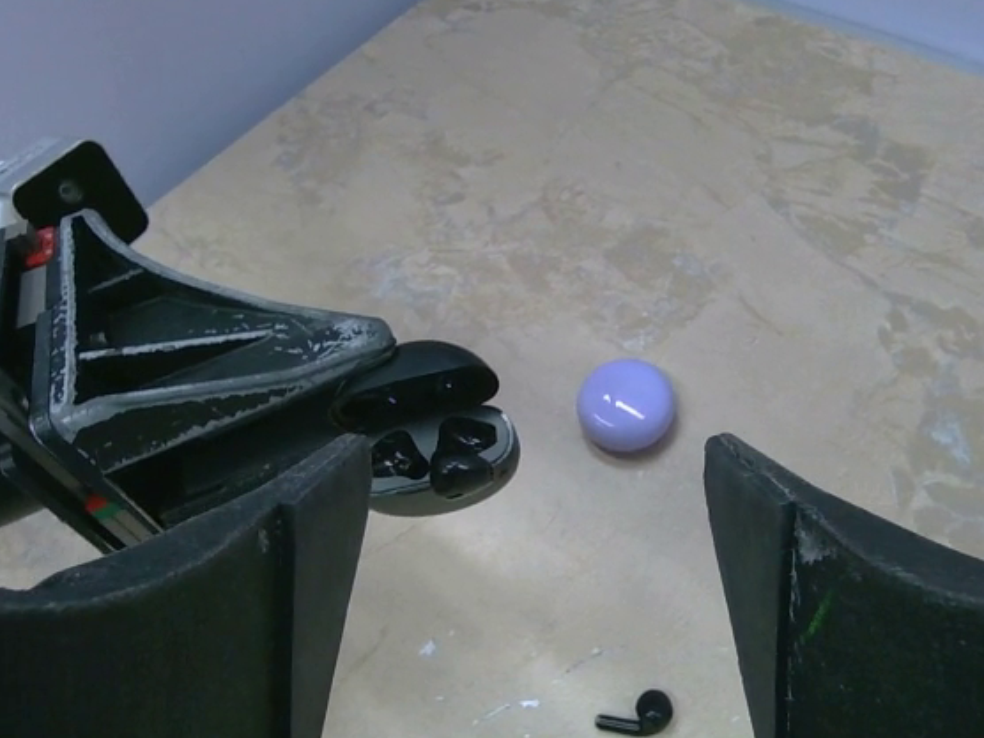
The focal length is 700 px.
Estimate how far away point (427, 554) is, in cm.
34.7
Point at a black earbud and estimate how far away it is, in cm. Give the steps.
Location: (655, 707)
Edge pixels: (612, 731), (671, 703)
Apparent size = sqrt((671 - 612)^2 + (731 - 703)^2) = 65 px
Physical size ≈ 2.8 cm
Depth = focal length * physical size / apparent size = 700 * 2.8 / 65 = 30.2 cm
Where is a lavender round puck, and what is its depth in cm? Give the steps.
Location: (627, 400)
Edge pixels: (577, 406), (675, 406)
Apparent size = 675 - 577 = 98 px
Physical size ≈ 4.8 cm
Depth = focal length * physical size / apparent size = 700 * 4.8 / 98 = 34.3 cm
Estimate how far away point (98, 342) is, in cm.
18.7
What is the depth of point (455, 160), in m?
0.491
